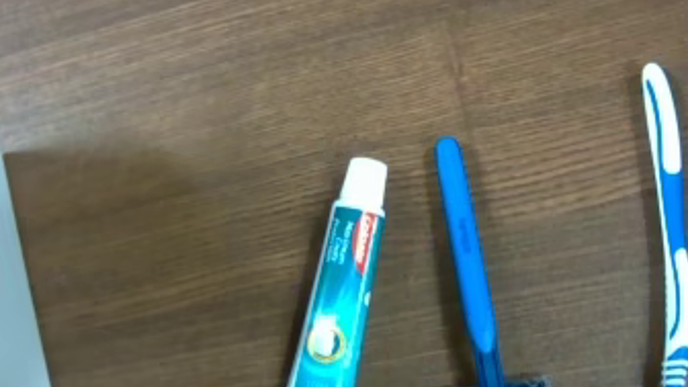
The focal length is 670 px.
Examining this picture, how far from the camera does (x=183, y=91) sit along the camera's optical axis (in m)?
0.32

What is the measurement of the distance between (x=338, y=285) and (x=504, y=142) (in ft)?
0.31

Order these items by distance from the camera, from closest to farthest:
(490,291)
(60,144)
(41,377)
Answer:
(490,291) → (41,377) → (60,144)

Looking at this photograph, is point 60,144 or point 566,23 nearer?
point 566,23

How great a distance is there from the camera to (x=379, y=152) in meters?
0.29

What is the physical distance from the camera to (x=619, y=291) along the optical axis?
259 millimetres

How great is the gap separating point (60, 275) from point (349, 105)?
15.4 cm

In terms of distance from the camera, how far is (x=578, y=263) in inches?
10.43

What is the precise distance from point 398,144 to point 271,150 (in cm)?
5.8

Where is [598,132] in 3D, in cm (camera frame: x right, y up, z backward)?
(10.7, 2.6, -28.0)

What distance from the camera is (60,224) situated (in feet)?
1.03

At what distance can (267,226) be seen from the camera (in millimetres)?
294

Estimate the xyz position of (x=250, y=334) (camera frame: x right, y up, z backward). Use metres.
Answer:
(-0.040, -0.060, -0.280)

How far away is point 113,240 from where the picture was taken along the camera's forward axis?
30.5 cm

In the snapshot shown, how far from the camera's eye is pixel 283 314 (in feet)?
0.92

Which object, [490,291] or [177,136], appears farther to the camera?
[177,136]

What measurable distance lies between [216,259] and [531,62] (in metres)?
0.16

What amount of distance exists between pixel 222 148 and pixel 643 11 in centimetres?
19.7

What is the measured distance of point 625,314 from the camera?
10.06 inches

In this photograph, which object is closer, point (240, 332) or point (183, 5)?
point (240, 332)

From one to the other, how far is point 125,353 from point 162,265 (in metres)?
0.04

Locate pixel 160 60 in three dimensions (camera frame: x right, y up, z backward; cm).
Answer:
(-9.0, 6.5, -33.0)

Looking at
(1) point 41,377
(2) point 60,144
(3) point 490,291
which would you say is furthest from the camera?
(2) point 60,144
